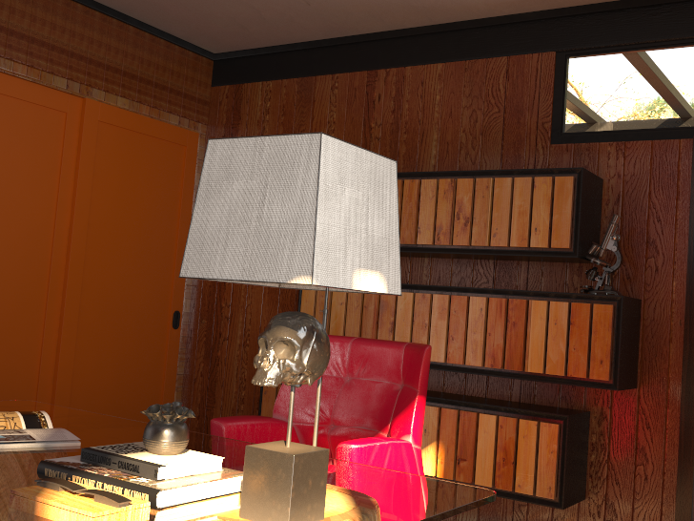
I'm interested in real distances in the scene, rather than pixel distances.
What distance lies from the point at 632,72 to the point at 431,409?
180 centimetres

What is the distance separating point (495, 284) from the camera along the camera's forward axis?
13.5ft

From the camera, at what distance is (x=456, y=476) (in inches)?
149

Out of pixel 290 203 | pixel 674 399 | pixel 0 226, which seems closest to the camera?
pixel 290 203

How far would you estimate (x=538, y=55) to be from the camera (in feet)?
13.4

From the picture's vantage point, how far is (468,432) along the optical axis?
3.77m

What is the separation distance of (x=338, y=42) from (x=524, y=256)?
1.77 metres

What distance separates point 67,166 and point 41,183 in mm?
179

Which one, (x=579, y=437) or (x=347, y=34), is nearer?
(x=579, y=437)

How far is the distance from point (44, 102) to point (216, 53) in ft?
4.18

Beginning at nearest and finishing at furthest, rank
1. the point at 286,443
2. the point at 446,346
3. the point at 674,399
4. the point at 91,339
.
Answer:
the point at 286,443
the point at 674,399
the point at 446,346
the point at 91,339

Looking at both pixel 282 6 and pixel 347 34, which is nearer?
pixel 282 6

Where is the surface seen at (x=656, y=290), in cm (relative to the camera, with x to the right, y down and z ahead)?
(136, 13, 369)

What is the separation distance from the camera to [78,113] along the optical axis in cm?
448

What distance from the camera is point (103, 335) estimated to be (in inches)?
183

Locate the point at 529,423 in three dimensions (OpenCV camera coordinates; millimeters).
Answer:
(782, 696, 3622)

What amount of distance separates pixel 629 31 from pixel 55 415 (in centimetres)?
294

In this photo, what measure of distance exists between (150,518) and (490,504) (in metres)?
2.71

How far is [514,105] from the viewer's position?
4.14 metres

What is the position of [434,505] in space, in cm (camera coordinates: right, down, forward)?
(20, 55, 190)

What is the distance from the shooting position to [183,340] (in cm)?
515

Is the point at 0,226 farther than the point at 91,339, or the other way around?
the point at 91,339

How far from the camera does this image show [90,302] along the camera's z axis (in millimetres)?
4567
